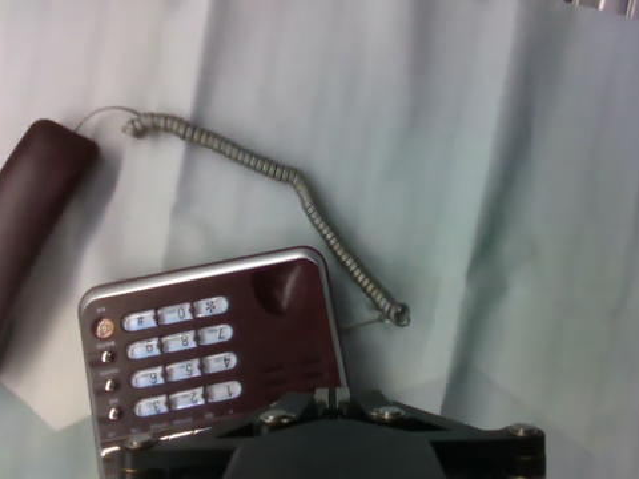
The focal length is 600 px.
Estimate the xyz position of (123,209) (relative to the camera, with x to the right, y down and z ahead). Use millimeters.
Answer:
(-135, -21, 422)

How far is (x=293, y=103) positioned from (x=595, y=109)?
0.211 metres

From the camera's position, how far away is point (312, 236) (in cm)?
42.1

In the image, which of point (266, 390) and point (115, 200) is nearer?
point (266, 390)

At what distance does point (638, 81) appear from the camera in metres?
0.412

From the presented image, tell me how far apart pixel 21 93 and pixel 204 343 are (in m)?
0.213

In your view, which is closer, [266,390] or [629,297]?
[266,390]

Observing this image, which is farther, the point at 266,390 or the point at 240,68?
the point at 240,68

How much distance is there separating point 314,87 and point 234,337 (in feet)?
0.585

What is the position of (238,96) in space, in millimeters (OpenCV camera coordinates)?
(-56, -99, 417)

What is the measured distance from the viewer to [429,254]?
0.418m

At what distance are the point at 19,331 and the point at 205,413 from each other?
150 mm

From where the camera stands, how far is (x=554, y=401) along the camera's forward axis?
16.62 inches

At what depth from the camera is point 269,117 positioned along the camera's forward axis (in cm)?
41.8

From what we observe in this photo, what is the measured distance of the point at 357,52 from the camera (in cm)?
41.5

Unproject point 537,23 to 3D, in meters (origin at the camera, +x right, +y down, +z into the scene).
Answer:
(0.151, -0.150, 0.412)

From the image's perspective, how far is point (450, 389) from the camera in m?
0.420

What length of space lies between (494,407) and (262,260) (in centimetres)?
19.4

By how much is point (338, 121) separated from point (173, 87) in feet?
0.380

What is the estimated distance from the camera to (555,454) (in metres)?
0.424

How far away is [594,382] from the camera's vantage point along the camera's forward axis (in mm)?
421
